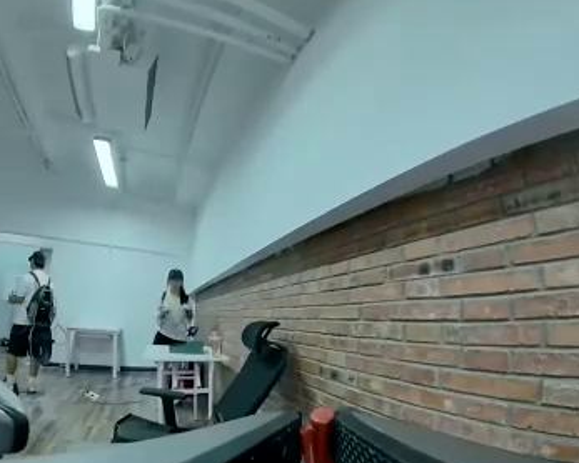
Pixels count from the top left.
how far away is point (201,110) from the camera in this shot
About 2.57 meters.

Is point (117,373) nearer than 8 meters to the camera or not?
Yes.

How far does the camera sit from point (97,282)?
About 3.58 meters.

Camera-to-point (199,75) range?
About 2.19 meters.

